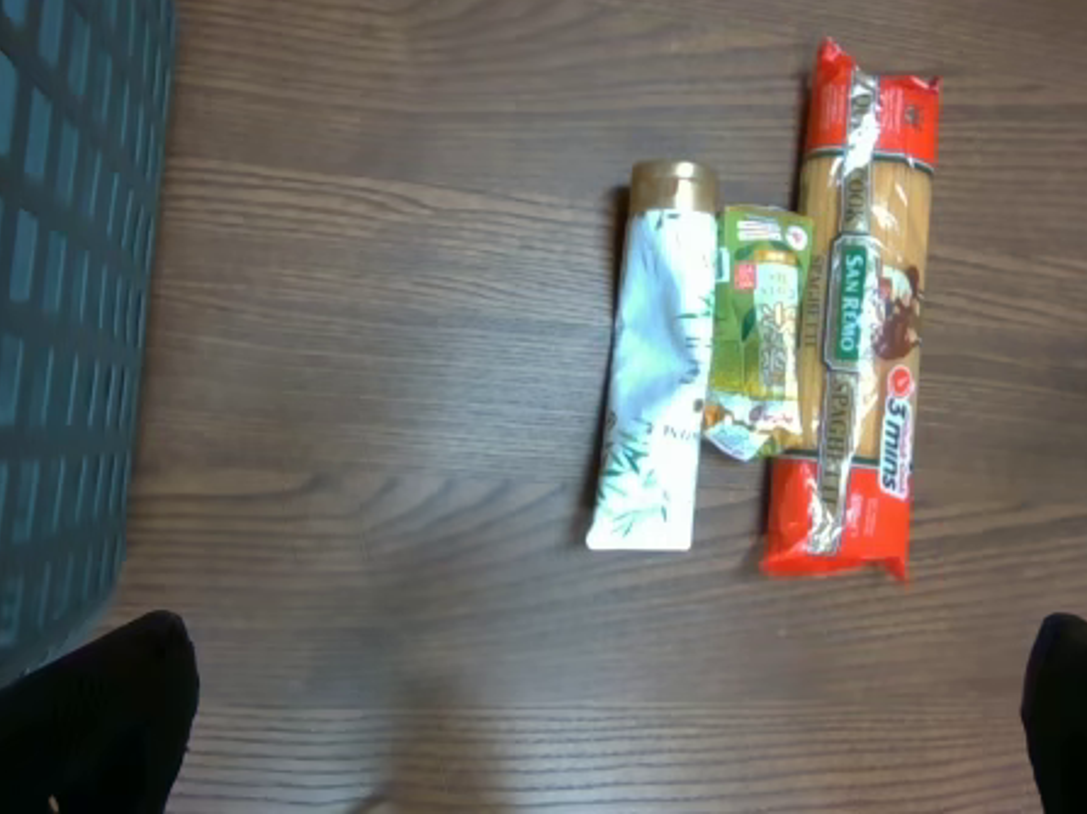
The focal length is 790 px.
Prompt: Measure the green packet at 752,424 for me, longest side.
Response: 14 centimetres

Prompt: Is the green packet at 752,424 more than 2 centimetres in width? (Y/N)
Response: Y

